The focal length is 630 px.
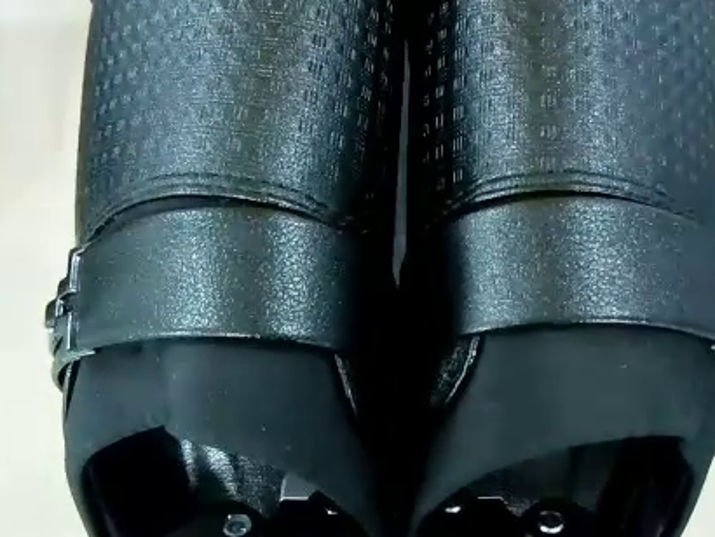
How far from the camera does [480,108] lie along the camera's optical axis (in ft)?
0.33

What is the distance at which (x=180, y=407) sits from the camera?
0.285ft

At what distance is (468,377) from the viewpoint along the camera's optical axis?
9.1 cm

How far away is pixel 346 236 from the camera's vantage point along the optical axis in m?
0.10

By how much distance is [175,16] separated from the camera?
3.98 inches

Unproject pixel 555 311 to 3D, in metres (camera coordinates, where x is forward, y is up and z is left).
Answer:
(0.086, -0.006, -0.028)

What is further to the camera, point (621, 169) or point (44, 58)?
point (44, 58)

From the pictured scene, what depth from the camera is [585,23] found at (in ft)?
0.31

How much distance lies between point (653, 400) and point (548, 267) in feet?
0.08

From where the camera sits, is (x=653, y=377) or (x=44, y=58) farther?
(x=44, y=58)

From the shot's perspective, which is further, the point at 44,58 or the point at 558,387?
the point at 44,58

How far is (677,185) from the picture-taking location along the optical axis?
0.10 m

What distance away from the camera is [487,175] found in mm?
97

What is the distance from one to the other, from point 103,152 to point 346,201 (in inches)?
1.78

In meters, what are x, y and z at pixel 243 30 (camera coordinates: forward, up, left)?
(0.099, 0.039, 0.019)

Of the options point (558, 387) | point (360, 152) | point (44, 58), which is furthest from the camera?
point (44, 58)

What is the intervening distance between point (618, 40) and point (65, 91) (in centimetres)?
34.9

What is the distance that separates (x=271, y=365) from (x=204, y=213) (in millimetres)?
25

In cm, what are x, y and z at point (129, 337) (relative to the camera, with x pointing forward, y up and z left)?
(9.2, -1.1, 3.5)

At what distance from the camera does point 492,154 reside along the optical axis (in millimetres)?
98

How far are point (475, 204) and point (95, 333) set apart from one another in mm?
65

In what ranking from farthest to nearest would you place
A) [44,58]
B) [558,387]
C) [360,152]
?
[44,58] > [360,152] > [558,387]

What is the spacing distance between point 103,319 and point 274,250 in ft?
0.10
